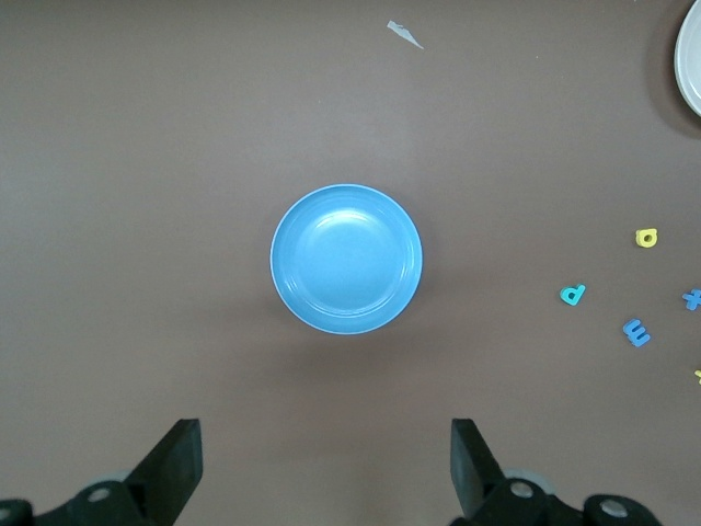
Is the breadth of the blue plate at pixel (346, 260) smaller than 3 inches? no
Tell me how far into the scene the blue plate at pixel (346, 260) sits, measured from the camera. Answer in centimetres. 56.9 centimetres
